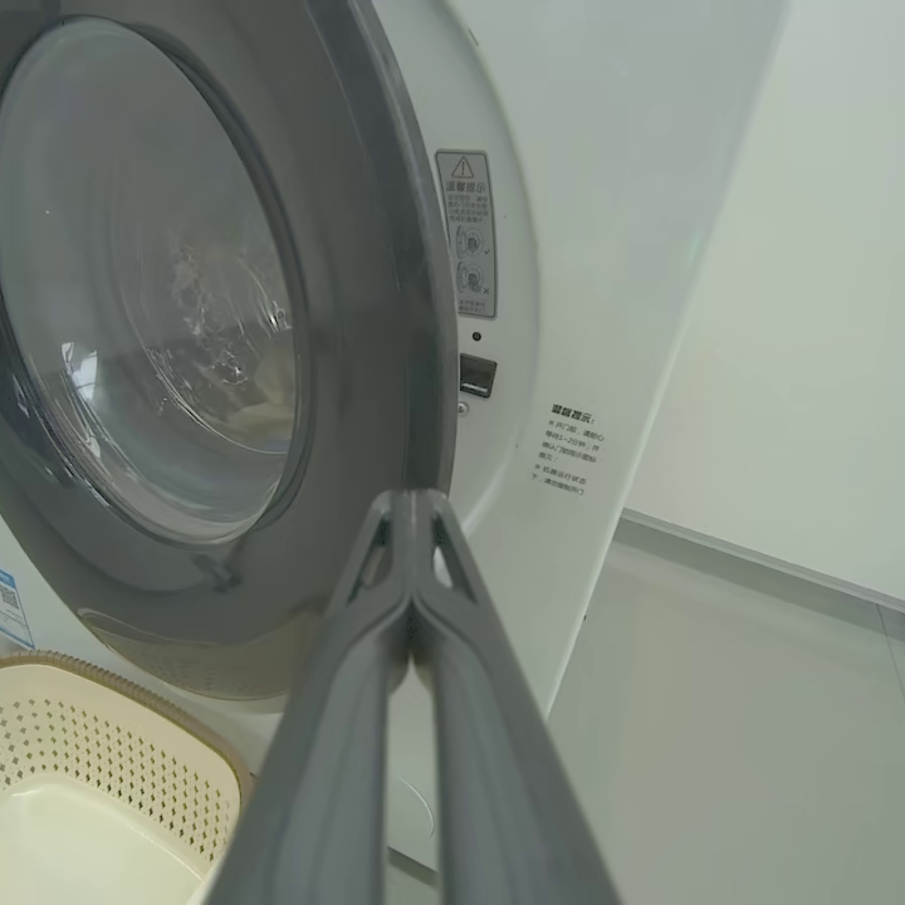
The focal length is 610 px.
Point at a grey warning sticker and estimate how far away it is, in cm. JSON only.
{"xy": [463, 165], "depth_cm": 29.2}
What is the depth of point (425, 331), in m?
0.223
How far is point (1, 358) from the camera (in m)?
0.468
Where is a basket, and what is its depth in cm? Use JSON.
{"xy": [54, 793], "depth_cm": 55.6}
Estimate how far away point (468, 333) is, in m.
0.328
